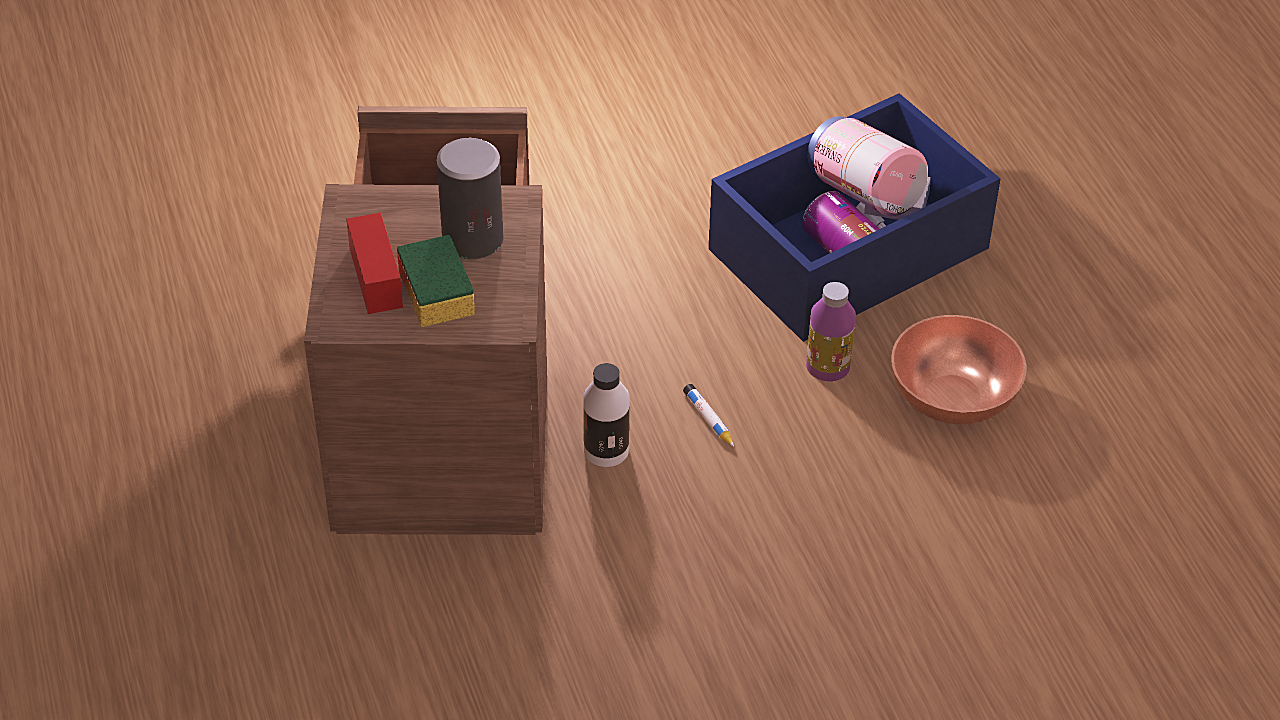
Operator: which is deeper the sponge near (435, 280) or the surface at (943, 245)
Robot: surface at (943, 245)
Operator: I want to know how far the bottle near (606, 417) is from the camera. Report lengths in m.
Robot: 2.57
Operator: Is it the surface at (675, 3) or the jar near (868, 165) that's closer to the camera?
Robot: jar near (868, 165)
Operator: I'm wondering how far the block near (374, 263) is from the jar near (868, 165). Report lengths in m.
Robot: 0.70
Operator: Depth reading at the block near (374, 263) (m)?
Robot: 2.36
